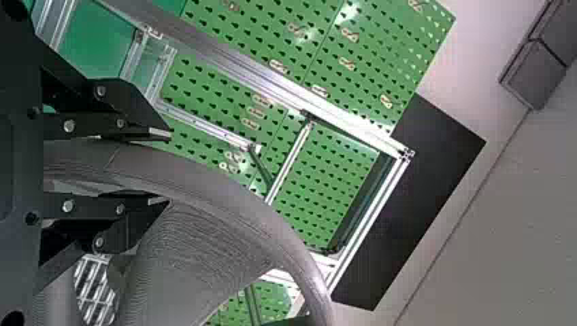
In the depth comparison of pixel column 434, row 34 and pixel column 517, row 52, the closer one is pixel column 434, row 34.
